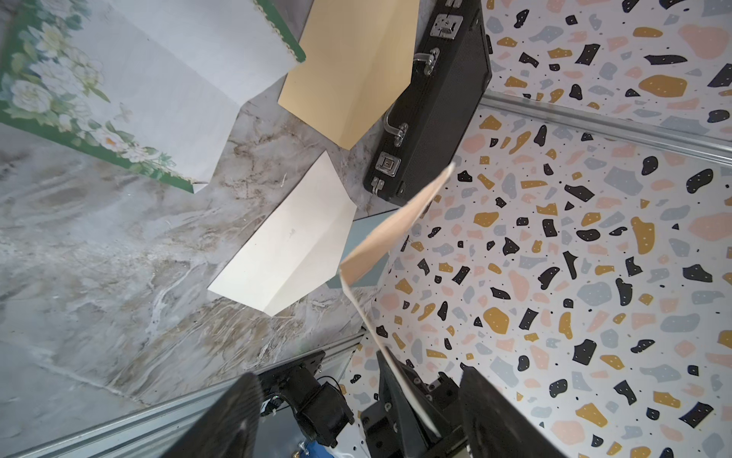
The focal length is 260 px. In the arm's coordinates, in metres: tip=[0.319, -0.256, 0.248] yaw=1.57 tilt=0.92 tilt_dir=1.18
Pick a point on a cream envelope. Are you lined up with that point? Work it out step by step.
Cream envelope: pixel (286, 261)
Spot straight below the gripper: (134, 168)
Gap right in the image ≈ 0.095 m
Gap up in the image ≈ -0.186 m
Image right, in the arm's axes = (cos(yaw), sin(yaw)) = (cos(1.57), sin(1.57)) = (0.001, 1.000)
Image up, in the arm's axes = (-sin(yaw), cos(yaw)) = (-1.000, 0.001)
Move = gap right · image right + gap up · image up = 0.095 · (0.001, 1.000) + (-0.186) · (-1.000, 0.001) = (0.186, 0.095) m
Target = tip + move = (0.319, -0.256) + (0.186, 0.095) = (0.505, -0.161) m
Distance to move = √(0.186² + 0.095²) = 0.209 m
Lined up (within 0.02 m)? 0.209 ≥ 0.02, so no
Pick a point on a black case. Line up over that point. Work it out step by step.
Black case: pixel (428, 116)
Spot straight below the gripper: (134, 168)
Gap right in the image ≈ 0.346 m
Gap up in the image ≈ -0.046 m (measured parallel to the ground, though from here the point appears above the landing spot)
Image right, in the arm's axes = (cos(yaw), sin(yaw)) = (cos(1.57), sin(1.57)) = (0.001, 1.000)
Image up, in the arm's axes = (-sin(yaw), cos(yaw)) = (-1.000, 0.001)
Move = gap right · image right + gap up · image up = 0.346 · (0.001, 1.000) + (-0.046) · (-1.000, 0.001) = (0.046, 0.346) m
Target = tip + move = (0.319, -0.256) + (0.046, 0.346) = (0.365, 0.090) m
Distance to move = √(0.046² + 0.346²) = 0.349 m
Lined up before moving (within 0.02 m)? 0.349 ≥ 0.02, so no
